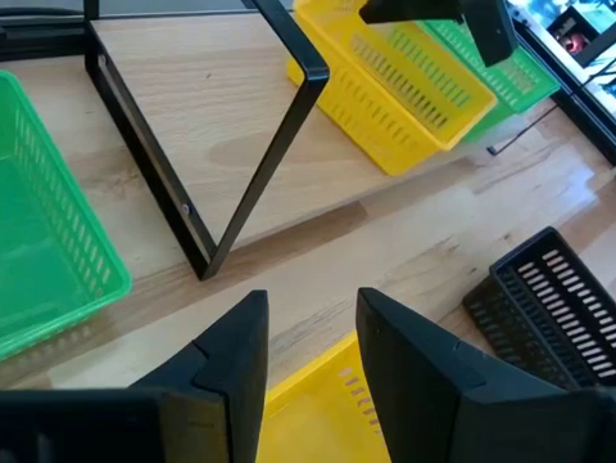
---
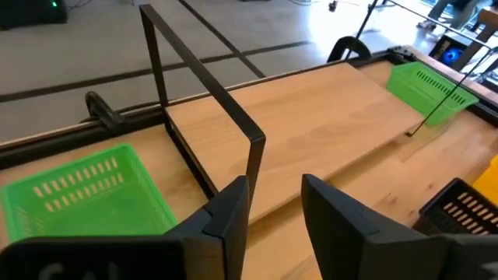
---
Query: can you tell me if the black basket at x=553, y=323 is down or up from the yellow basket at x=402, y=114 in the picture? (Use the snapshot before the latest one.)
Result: down
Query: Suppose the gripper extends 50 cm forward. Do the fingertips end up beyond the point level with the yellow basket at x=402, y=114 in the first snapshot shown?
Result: yes
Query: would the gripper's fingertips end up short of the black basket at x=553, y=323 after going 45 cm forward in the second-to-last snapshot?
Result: no
